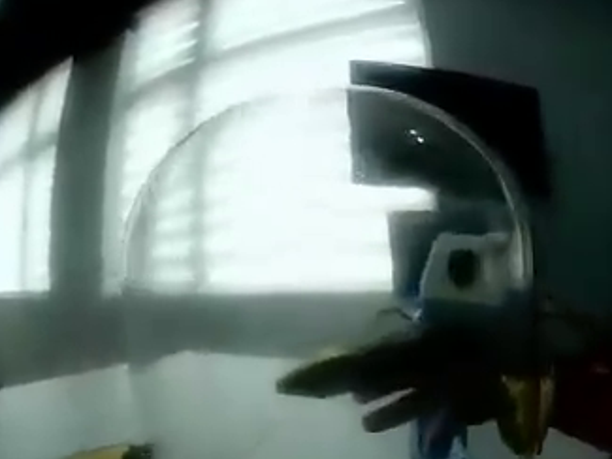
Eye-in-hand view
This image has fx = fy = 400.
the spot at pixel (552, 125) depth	122.1 cm
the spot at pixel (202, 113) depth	190.6 cm
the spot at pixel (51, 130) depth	247.5 cm
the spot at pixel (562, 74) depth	121.5 cm
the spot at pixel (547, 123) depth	123.2 cm
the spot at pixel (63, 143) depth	237.1 cm
